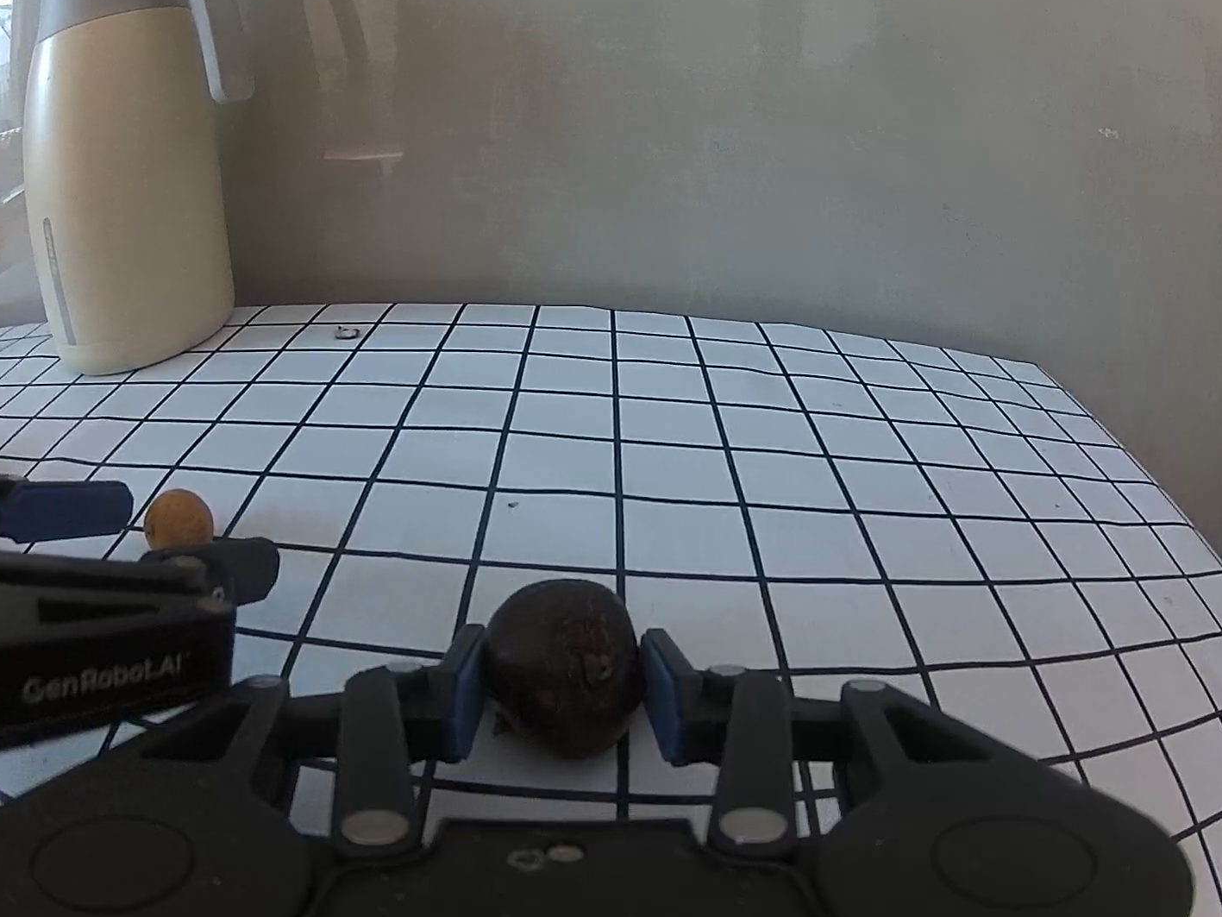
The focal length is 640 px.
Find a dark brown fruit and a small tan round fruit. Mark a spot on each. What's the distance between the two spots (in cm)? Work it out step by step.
Dark brown fruit: at (565, 674), depth: about 12.6 cm
Small tan round fruit: at (177, 518), depth: about 18.6 cm
Difference in the image plane: about 13.3 cm
Depth difference = 18.6 - 12.6 = 6.0 cm
Straight-line distance = sqrt(difference in the image plane^2 + depth difference^2) = sqrt(13.3^2 + 6.0^2) = 14.6 cm
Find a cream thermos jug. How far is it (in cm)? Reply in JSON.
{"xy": [139, 43], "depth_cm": 22.6}
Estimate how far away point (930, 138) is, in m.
0.34
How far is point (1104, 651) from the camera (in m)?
0.17
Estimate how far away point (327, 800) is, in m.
0.12
